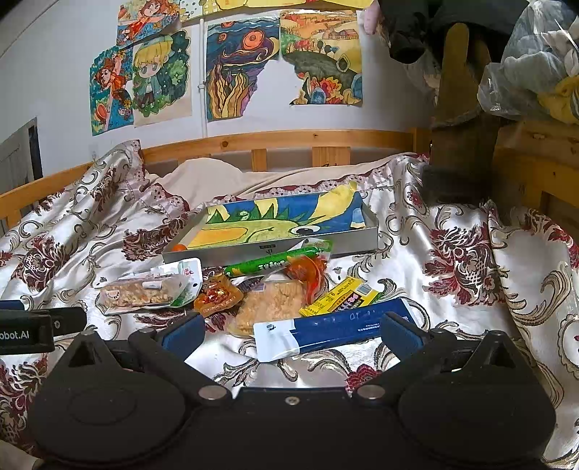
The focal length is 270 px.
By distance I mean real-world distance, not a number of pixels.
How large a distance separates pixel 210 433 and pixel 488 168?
0.536 meters

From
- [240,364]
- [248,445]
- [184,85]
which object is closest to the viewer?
[248,445]

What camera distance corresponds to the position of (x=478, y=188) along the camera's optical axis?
40.1cm

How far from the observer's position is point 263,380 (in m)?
0.219

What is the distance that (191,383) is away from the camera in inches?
2.31

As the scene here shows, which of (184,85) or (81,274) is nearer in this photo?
(81,274)

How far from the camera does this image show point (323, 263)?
1.272ft

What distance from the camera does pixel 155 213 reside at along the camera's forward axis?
23.44 inches

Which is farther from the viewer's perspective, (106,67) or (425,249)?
(106,67)

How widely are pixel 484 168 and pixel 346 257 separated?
0.307 meters

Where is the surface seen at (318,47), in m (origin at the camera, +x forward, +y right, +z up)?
(0.688, 0.083, 0.648)

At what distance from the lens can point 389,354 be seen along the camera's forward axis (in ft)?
0.732

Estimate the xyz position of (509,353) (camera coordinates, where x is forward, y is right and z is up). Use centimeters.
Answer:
(6.1, 7.0, -3.3)

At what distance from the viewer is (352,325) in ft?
0.835

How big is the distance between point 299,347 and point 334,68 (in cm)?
83.1

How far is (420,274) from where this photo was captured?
13.24 inches

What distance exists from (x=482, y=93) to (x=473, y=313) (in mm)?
294

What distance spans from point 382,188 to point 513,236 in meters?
0.348

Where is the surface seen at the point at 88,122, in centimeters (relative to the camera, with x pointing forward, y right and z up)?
(80.4, -86.4, 54.3)

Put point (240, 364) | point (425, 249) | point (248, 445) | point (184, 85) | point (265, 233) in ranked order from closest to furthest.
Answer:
point (248, 445), point (240, 364), point (425, 249), point (265, 233), point (184, 85)

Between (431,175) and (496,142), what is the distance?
15.6 cm

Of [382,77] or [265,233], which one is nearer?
[265,233]

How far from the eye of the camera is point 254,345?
0.260m
